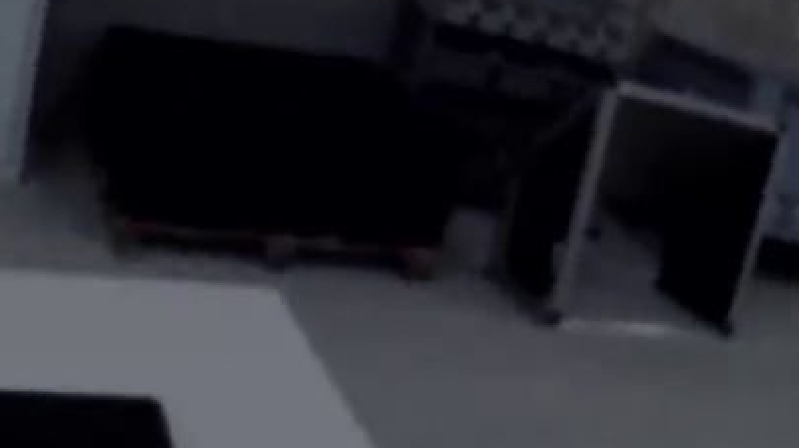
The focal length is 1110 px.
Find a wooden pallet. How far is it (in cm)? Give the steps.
Location: (276, 250)
Opposite edges: (112, 234), (437, 267)
Size in the image = sqrt((437 - 112)^2 + (267 - 234)^2) = 327 px
Physical size: about 98.5 cm
Depth = focal length * physical size / size in the image = 1110 * 98.5 / 327 = 334.4 cm
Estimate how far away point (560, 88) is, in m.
3.623
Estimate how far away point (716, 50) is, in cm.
372.0
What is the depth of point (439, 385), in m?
2.661
